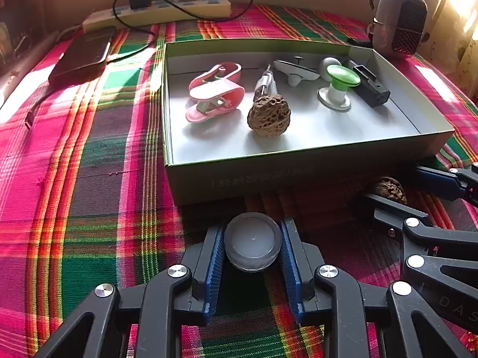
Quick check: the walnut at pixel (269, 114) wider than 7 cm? nope
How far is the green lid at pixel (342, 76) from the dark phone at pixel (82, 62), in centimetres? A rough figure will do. approximately 28 cm
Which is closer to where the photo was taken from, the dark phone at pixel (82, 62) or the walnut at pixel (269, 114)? the walnut
